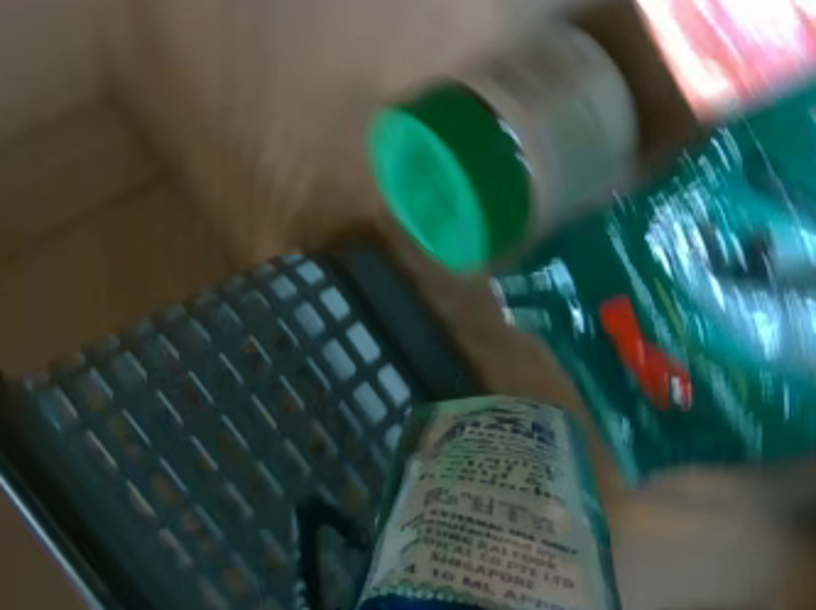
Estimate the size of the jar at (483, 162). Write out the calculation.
True size ≈ 10.0 cm
Endpoints: (391, 209), (627, 91)
Apparent size = √((627 − 391)² + (209 − 91)²) = 264 px
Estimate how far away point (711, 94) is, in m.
0.238
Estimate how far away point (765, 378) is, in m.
0.312
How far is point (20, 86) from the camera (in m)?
0.800
